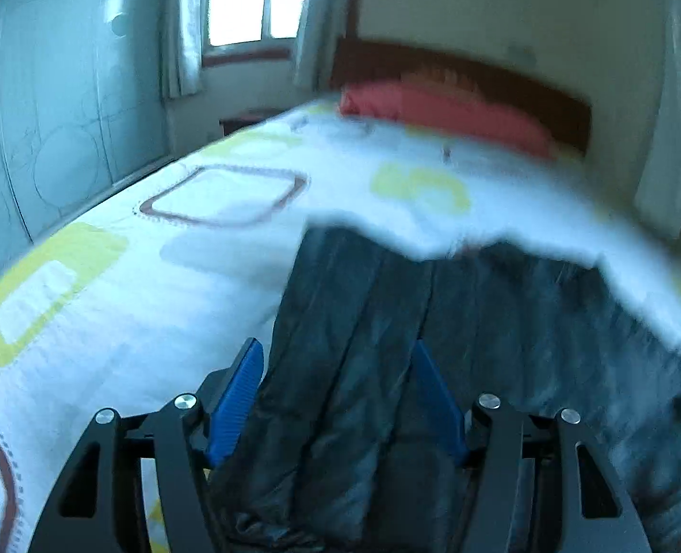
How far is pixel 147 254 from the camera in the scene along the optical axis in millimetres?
279

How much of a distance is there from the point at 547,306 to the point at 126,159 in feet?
7.17

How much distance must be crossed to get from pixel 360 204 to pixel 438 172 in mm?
258

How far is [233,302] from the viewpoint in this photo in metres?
0.24

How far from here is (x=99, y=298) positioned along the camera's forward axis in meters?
0.22

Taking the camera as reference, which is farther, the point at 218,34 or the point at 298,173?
the point at 218,34

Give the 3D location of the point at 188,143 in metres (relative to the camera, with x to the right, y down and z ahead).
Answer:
(-1.093, -0.958, 1.768)

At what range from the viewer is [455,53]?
1.08 metres

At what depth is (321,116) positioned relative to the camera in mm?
943

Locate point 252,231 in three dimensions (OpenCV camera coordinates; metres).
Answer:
(-0.102, -0.053, 0.332)

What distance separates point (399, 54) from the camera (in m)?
1.14

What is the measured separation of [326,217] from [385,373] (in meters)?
0.24

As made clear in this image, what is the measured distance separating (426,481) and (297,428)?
7.6 centimetres

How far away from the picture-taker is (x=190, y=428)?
0.06m

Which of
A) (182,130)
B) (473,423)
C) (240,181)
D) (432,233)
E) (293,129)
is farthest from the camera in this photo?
(182,130)

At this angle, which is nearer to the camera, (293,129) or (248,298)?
(248,298)

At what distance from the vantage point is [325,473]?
124 millimetres

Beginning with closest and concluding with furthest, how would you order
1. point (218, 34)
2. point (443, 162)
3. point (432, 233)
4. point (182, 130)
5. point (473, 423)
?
point (473, 423) → point (432, 233) → point (443, 162) → point (218, 34) → point (182, 130)

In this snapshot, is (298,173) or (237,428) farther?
(298,173)

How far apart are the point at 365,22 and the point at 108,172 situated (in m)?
1.76

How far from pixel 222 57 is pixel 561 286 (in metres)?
2.03

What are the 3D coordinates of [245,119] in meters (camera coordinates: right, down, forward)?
(-0.475, -0.788, 1.284)

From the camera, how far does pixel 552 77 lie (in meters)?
0.98
